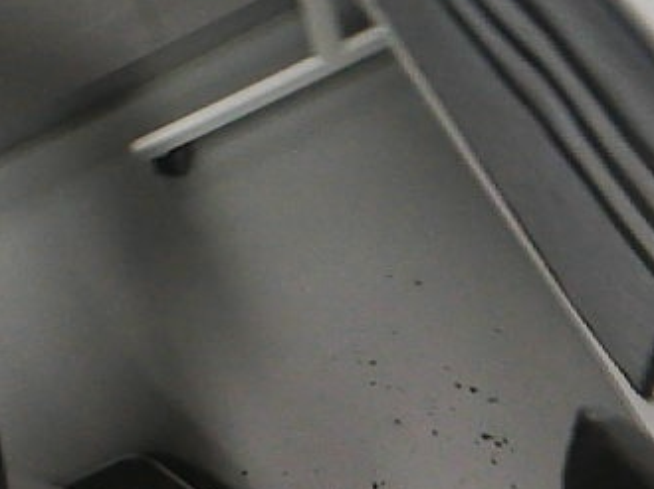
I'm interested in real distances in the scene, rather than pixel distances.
(1) How much is the distance from point (446, 175) to point (438, 353)? Reply in plain English.
Solution: Best guess: 23.0 cm.
(2) How much is the distance from point (486, 242) to point (157, 391)? Reply in plain English.
Solution: Best guess: 43.4 cm.
(3) How much is the distance from point (211, 307) to point (284, 349)? Reply in plain English.
Solution: Best guess: 11.3 cm.
(4) Find the distance between point (211, 307) and the camera. Reply in plain English.
Solution: Estimated at 120.4 cm.
